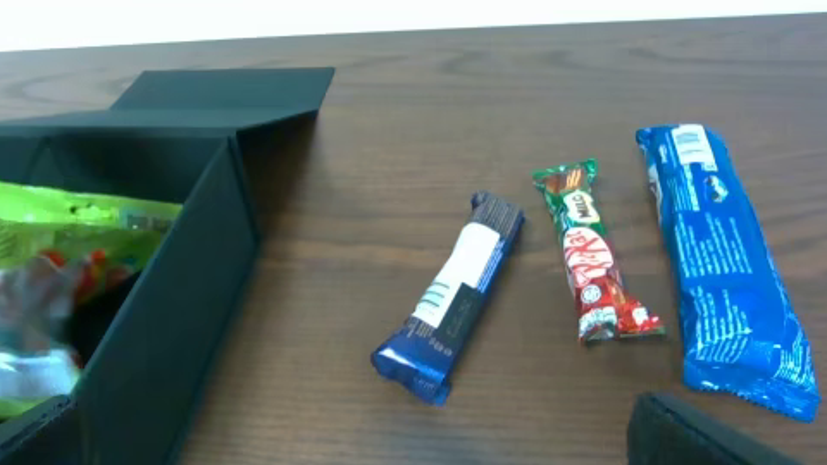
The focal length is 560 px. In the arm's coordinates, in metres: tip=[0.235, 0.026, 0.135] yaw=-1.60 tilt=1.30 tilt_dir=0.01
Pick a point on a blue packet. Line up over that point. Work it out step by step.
Blue packet: at (745, 341)
Spot straight below the gripper: below the picture
Error right in the picture ≈ 0.151 m
Error up in the picture ≈ 0.098 m
Picture right, in the arm's axes = (cos(yaw), sin(yaw)) = (cos(-1.60), sin(-1.60)) = (-0.029, -1.000)
Picture up, in the arm's axes = (-sin(yaw), cos(yaw)) = (1.000, -0.029)
Move = error right · picture right + error up · picture up = 0.151 · (-0.029, -1.000) + 0.098 · (1.000, -0.029) = (0.094, -0.154) m
New position = tip + move = (0.235, 0.026) + (0.094, -0.154) = (0.329, -0.128) m
Distance to move = √(0.094² + (-0.154)²) = 0.180 m
Lined up before moving (within 0.02 m)? 0.180 ≥ 0.02, so no
